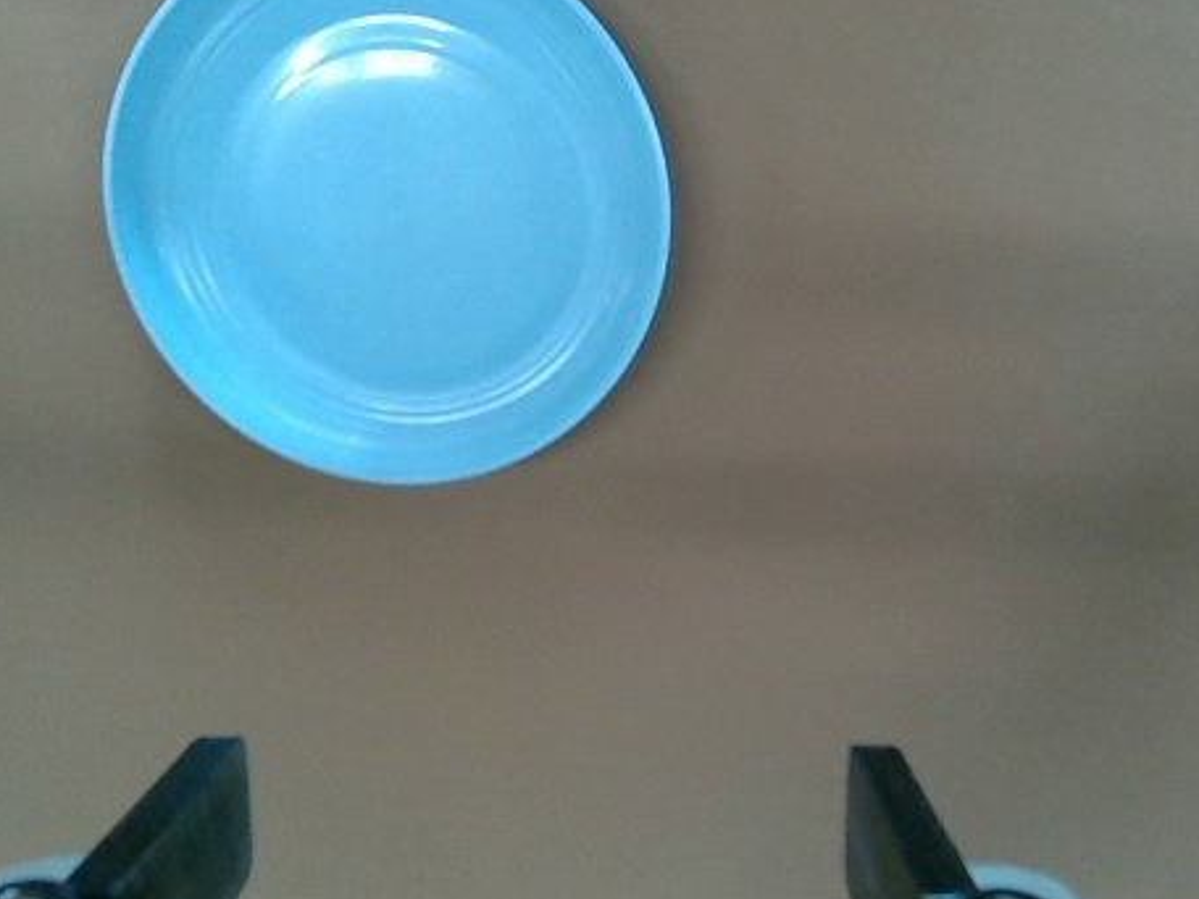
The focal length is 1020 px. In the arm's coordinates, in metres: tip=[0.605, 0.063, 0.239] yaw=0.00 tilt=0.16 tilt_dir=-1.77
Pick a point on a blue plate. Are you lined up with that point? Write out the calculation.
Blue plate: at (387, 195)
Spot straight below the gripper: (607, 398)
Offset right in the picture ≈ -0.080 m
Offset up in the picture ≈ 0.074 m
Picture right, in the arm's axes = (cos(yaw), sin(yaw)) = (cos(0.00), sin(0.00)) = (1.000, 0.000)
Picture up, in the arm's axes = (-sin(yaw), cos(yaw)) = (0.000, 1.000)
Move = offset right · picture right + offset up · picture up = -0.080 · (1.000, 0.000) + 0.074 · (0.000, 1.000) = (-0.080, 0.074) m
Goal = tip + move = (0.605, 0.063) + (-0.080, 0.074) = (0.525, 0.137) m
Length of the move = √((-0.080)² + 0.074²) = 0.109 m
Lined up (within 0.02 m)? 0.109 ≥ 0.02, so no
